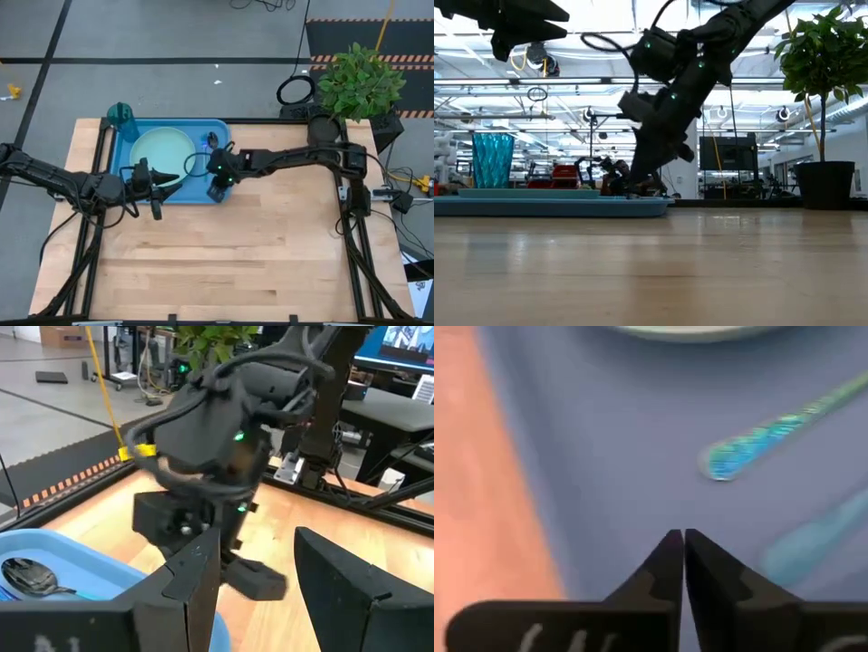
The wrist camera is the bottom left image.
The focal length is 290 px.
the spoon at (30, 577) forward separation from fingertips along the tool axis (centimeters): 19.5
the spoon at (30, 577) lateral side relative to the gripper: left
